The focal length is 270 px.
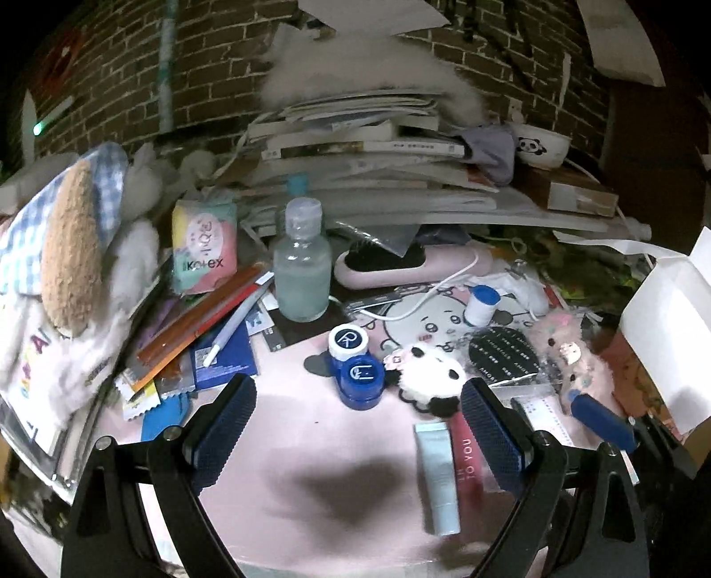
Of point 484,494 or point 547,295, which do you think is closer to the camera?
point 484,494

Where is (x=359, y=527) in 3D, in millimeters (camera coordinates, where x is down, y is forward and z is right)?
(130, 119, 2)

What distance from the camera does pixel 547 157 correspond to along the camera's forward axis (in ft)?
0.90

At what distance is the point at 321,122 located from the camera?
0.26 m

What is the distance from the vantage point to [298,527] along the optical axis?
0.12 metres

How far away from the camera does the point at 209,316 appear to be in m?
0.22

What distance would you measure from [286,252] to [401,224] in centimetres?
13.1

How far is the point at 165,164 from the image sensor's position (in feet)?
1.06

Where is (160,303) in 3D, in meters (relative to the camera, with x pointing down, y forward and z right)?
(0.001, 0.226, -0.197)

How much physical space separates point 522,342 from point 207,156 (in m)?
0.48

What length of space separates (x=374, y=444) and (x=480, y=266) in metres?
0.23

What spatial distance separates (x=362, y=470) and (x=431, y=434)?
5.2 cm

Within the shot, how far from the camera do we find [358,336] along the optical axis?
0.664 feet

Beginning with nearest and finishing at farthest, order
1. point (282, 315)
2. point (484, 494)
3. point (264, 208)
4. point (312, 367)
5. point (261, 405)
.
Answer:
point (484, 494), point (261, 405), point (312, 367), point (282, 315), point (264, 208)

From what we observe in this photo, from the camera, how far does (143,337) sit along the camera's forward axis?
0.19 m

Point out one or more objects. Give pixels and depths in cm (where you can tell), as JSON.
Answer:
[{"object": "pink tube", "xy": [467, 458], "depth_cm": 14.1}, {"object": "Kotex pack", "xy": [205, 249], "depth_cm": 23.1}, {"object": "soft toy", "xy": [71, 249]}, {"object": "pale blue tube", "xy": [438, 476], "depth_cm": 13.7}, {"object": "clear bottle", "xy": [302, 271]}, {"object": "pink hairbrush", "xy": [413, 265], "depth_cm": 27.6}]

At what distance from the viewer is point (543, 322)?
0.22 m

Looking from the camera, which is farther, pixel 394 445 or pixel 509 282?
pixel 509 282
